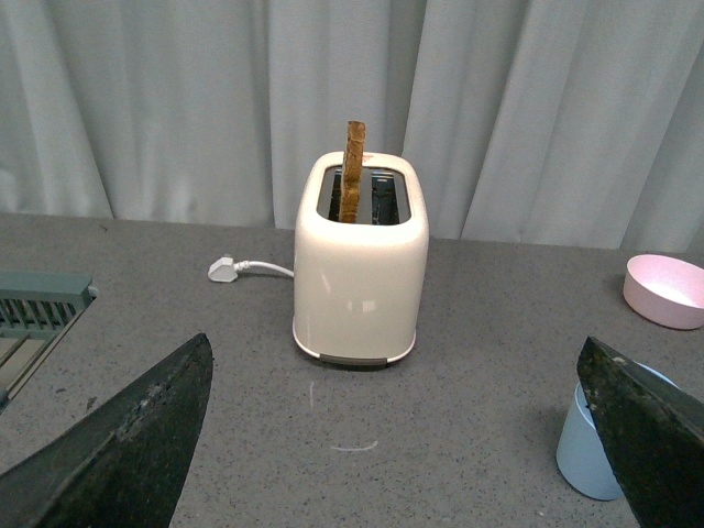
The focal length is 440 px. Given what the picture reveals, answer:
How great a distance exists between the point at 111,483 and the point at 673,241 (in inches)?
34.20

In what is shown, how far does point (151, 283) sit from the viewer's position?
587 mm

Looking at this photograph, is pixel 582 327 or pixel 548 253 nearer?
pixel 582 327

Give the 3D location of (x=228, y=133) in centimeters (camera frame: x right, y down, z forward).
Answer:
(-18.2, -20.3, 64.8)

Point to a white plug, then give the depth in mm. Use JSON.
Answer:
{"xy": [226, 270], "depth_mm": 589}

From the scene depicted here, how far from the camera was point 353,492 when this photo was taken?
363 mm

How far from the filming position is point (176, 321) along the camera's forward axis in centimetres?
52.3

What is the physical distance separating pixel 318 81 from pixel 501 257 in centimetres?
37.5

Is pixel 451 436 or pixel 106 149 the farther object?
pixel 106 149

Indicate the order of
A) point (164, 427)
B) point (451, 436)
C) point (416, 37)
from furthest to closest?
1. point (416, 37)
2. point (451, 436)
3. point (164, 427)

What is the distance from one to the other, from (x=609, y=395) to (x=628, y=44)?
2.084ft

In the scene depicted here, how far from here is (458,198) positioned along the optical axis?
691mm

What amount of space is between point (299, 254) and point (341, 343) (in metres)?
0.103

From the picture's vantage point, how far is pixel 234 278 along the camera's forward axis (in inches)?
23.45

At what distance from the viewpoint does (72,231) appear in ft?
2.266

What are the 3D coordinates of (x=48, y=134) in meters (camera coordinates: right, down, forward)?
(-0.446, -0.200, 0.641)

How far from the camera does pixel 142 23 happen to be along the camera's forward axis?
0.571 m

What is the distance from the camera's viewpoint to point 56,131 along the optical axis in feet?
2.098

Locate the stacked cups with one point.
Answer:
(583, 451)
